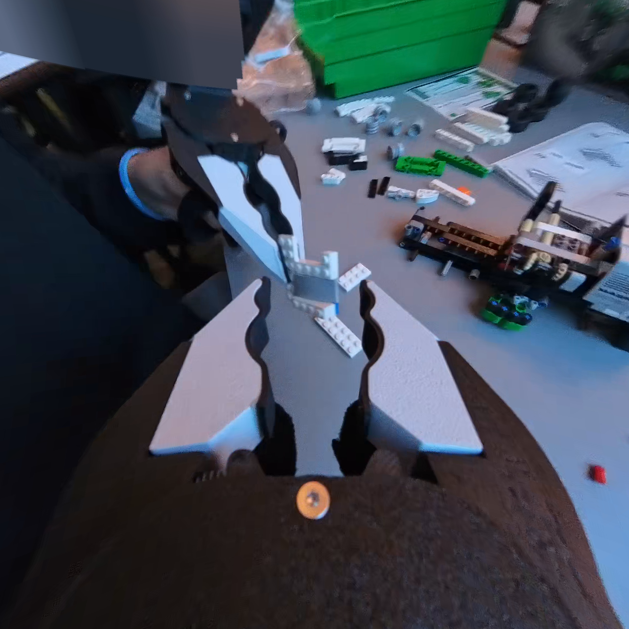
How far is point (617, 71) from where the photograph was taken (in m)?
0.36

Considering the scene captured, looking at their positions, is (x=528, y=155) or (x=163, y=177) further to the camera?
(x=528, y=155)

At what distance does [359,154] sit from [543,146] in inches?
8.96

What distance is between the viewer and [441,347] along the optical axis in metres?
0.09

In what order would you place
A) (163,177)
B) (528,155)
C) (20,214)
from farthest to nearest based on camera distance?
(528,155), (163,177), (20,214)

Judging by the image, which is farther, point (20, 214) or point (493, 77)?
point (493, 77)

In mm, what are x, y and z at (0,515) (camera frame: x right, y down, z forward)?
(-164, 105, 148)

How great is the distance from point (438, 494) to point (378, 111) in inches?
18.86

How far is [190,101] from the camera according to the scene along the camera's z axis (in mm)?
194

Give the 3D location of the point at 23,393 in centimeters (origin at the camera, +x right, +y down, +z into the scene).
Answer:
(-17.0, 4.6, 16.4)

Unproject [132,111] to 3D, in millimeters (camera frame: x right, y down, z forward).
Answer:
(-552, -618, 840)

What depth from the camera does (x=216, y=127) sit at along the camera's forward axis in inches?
7.71

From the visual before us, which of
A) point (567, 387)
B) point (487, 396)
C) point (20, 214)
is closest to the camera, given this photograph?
point (487, 396)

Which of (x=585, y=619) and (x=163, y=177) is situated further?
(x=163, y=177)

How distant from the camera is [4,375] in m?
0.16

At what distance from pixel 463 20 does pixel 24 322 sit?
2.109ft

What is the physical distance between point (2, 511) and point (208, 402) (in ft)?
0.57

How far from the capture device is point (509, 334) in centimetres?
22.3

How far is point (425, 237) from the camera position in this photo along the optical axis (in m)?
0.27

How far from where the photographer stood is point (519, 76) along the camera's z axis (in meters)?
0.43

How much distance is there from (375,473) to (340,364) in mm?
169

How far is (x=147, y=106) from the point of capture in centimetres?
82.9

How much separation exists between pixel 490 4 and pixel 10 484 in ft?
2.40
